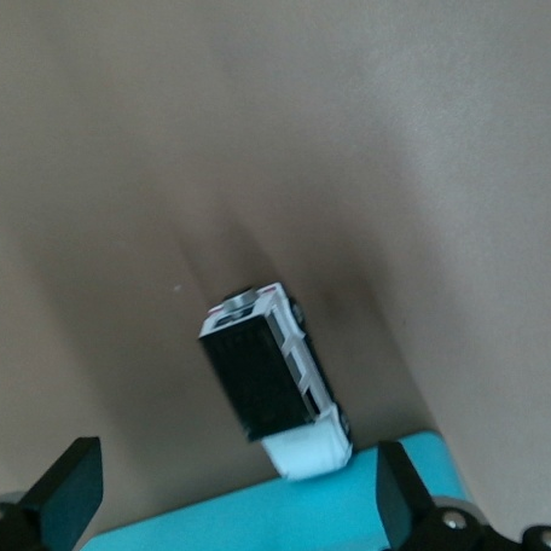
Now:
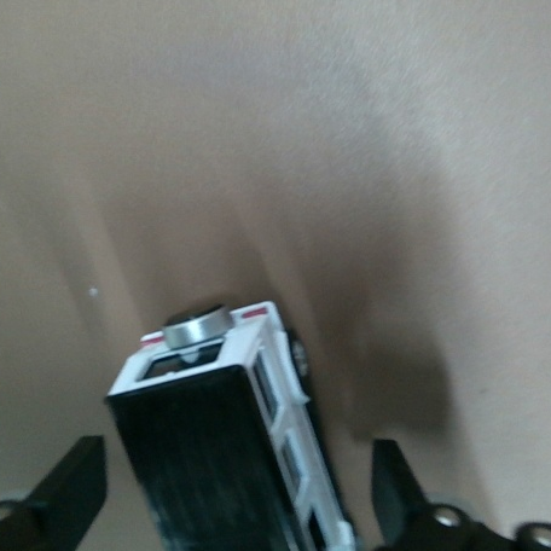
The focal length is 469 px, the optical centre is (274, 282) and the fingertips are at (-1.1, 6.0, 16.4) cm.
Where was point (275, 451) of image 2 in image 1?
[284, 357]
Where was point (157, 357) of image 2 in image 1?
[220, 317]
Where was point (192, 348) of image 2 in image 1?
[238, 311]
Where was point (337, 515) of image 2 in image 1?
[326, 397]
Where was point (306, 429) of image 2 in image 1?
[305, 351]
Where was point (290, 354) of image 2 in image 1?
[291, 311]
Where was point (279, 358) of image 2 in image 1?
[284, 313]
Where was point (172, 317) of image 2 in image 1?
[226, 295]
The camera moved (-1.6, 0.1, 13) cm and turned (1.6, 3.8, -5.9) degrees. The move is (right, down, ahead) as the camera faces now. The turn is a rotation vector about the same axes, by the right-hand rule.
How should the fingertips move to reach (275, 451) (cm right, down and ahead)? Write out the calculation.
Match in image 1: (284, 357)
Lens distortion: small
With the camera's turn undone = (284, 357) rotated by (-1.6, -3.8, 5.9) degrees = (244, 370)
Disparity in y = 370 - 451 = -81 px
Pixels from centre = 370 - 282 = 88 px
Depth = (focal length × move down - pixels from centre × move ahead) / disparity = (469 × 0.1 - 88 × 13) / (-81) = (46.9 - 1144) / (-81) = -1097.1 / (-81) = 13.5 cm
Right of the camera = (x - centre x) × depth / focal length = (275 - 274) × 13.5 / 469 = 0.0 cm
Down from the camera = (y - centre y) × depth / focal length = (451 - 282) × 13.5 / 469 = 4.9 cm
From the fingertips = (right, down, depth) - fingertips = (0.0, 4.9, 13.5) - (-1.1, 6.0, 16.4) = (1.1, -1.1, -2.9) cm
Would the fingertips close on that exact spot? maybe
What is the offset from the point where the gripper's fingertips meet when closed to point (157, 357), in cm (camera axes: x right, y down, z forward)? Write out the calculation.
Match in image 1: (220, 317)
Lens distortion: small
With the camera's turn undone = (220, 317) rotated by (-1.6, -3.8, 5.9) degrees = (184, 323)
Disparity in y = 323 - 357 = -34 px
Pixels from centre = 323 - 282 = 41 px
Depth = (focal length × move down - pixels from centre × move ahead) / disparity = (469 × 0.1 - 41 × 13) / (-34) = (46.9 - 533) / (-34) = -486.1 / (-34) = 14.3 cm
Right of the camera = (x - centre x) × depth / focal length = (157 - 274) × 14.3 / 469 = -3.6 cm
Down from the camera = (y - centre y) × depth / focal length = (357 - 282) × 14.3 / 469 = 2.3 cm
From the fingertips = (right, down, depth) - fingertips = (-3.6, 2.3, 14.3) - (-1.1, 6.0, 16.4) = (-2.5, -3.7, -2.1) cm
Would the fingertips close on that exact spot? no
